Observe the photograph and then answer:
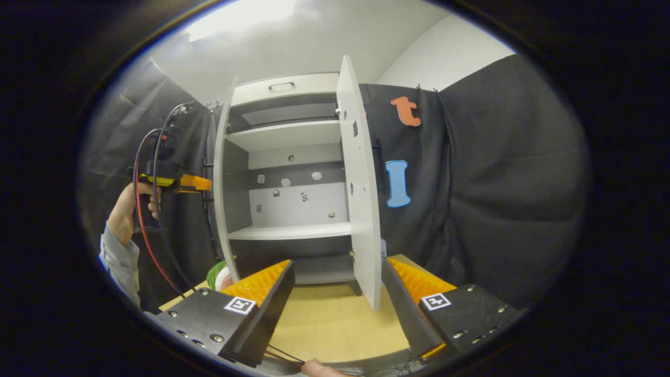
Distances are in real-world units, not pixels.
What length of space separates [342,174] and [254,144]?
0.466m

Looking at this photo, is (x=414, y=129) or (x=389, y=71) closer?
(x=414, y=129)

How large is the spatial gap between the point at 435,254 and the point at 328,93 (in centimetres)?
132.4

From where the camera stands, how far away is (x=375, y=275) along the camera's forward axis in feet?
1.007

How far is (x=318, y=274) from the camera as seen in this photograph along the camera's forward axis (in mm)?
591

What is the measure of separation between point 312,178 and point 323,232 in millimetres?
374

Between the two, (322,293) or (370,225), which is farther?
(322,293)

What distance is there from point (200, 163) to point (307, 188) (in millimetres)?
663

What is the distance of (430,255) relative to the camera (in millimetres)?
1016

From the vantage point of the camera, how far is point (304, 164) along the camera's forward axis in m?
0.839

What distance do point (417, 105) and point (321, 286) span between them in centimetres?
136.9

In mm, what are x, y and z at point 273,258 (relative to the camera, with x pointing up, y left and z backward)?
(-397, 335, -788)

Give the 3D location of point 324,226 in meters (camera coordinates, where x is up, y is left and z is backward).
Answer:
(-0.165, 0.052, -0.707)

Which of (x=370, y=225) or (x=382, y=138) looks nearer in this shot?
(x=370, y=225)

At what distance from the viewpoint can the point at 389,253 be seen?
992mm

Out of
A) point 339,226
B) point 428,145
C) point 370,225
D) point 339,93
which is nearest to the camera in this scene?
point 370,225

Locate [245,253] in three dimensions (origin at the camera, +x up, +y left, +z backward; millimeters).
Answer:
(-292, 386, -599)

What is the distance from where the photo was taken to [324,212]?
2.768 ft

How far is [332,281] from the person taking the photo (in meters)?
0.541

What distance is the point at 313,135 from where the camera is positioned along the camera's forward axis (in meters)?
0.692

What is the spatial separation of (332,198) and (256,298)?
2.535 ft

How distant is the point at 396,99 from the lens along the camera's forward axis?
0.939 metres

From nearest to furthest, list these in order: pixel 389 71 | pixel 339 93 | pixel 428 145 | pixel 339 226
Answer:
1. pixel 339 93
2. pixel 339 226
3. pixel 428 145
4. pixel 389 71
